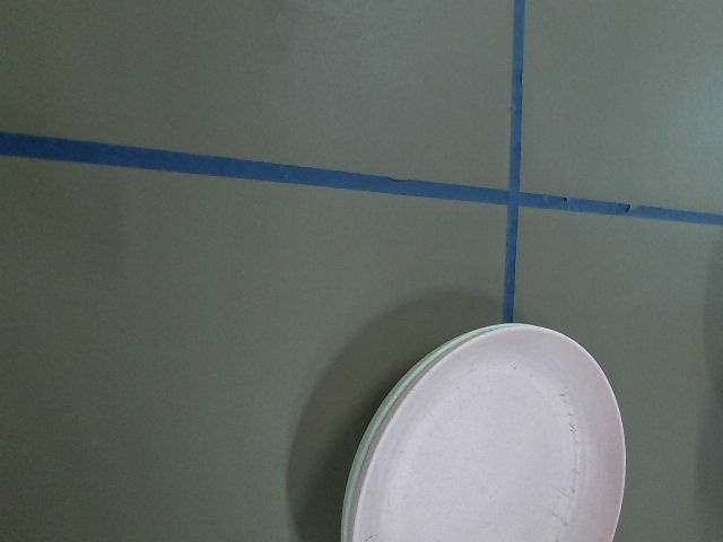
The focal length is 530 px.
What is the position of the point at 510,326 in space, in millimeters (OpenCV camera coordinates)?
(92, 33, 327)

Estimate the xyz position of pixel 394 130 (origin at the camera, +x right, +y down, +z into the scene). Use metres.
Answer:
(0.020, -0.087, 0.319)

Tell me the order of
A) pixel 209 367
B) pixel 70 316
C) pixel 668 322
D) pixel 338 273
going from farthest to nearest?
pixel 668 322 → pixel 338 273 → pixel 209 367 → pixel 70 316

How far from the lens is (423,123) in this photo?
12.93 inches

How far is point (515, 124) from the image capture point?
36.4 cm

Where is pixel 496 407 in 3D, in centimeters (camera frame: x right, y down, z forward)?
(8.9, 8.8, 34.7)

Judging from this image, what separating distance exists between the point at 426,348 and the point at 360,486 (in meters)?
0.10

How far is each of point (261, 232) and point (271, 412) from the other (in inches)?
3.93

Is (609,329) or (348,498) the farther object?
(609,329)

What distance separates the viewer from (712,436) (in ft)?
1.64

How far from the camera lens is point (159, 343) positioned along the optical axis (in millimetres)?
262

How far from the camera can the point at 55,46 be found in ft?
0.77

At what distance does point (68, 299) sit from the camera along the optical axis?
0.24 meters

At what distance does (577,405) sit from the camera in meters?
0.37

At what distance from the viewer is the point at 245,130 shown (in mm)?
277

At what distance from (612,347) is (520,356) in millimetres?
127

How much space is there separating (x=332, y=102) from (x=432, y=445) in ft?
0.70

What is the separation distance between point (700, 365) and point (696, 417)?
49mm

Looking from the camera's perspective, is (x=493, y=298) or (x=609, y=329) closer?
(x=493, y=298)

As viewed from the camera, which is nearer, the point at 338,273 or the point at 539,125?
the point at 338,273

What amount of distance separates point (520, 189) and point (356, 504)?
0.763 ft

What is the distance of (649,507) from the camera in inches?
18.02

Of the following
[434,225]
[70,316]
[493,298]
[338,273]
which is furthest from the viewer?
[493,298]
